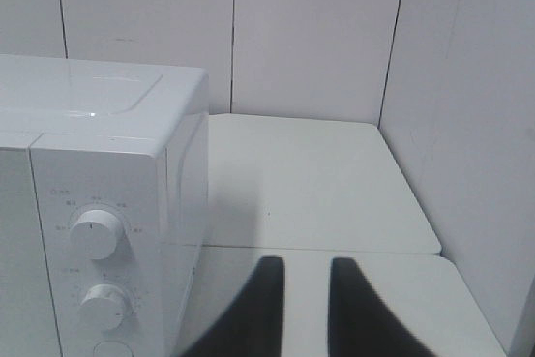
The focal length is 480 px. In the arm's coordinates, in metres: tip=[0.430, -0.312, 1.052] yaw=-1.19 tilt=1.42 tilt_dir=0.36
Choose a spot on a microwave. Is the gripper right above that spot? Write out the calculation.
Microwave: at (98, 242)
Spot straight below the gripper: below the image
Error right in the image ≈ -0.141 m
Error up in the image ≈ 0.214 m
Image right, in the arm's axes = (cos(yaw), sin(yaw)) = (cos(-1.19), sin(-1.19)) = (0.372, -0.928)
Image up, in the arm's axes = (-sin(yaw), cos(yaw)) = (0.928, 0.372)
Move = error right · image right + error up · image up = -0.141 · (0.372, -0.928) + 0.214 · (0.928, 0.372) = (0.146, 0.210) m
Target = tip + move = (0.430, -0.312) + (0.146, 0.210) = (0.576, -0.102) m
Length of the move = √(0.146² + 0.210²) = 0.256 m
Lined up (within 0.02 m)? 0.256 ≥ 0.02, so no
